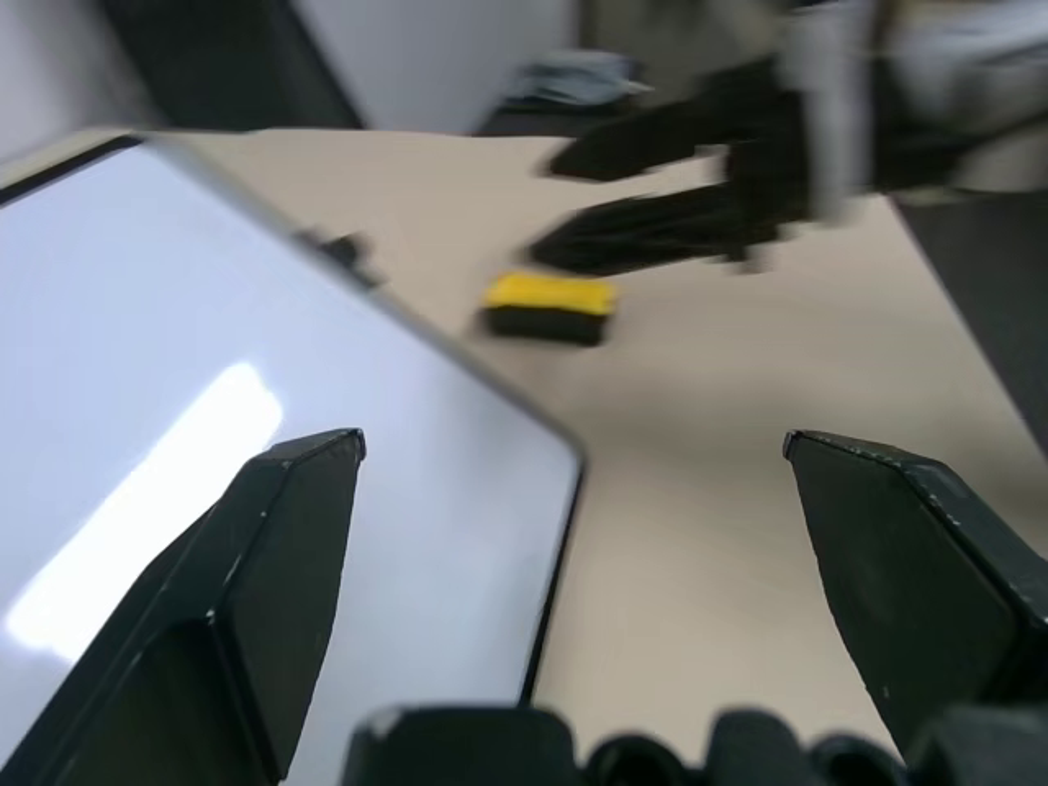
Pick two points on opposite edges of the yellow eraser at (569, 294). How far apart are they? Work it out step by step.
Real size ~ 7.3 cm
Opposite edges: (489, 289), (615, 298)
Apparent size = sqrt((615 - 489)**2 + (298 - 289)**2) = 126 px
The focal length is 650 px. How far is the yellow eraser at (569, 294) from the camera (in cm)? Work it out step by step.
Depth = focal length * real size / apparent size = 650 * 7.3 / 126 = 37.7 cm
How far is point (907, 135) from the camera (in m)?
0.205
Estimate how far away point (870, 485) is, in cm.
8.1
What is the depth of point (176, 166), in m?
0.222
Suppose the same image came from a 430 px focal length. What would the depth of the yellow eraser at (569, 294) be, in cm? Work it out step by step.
Depth = focal length * real size / apparent size = 430 * 7.3 / 126 = 24.9 cm
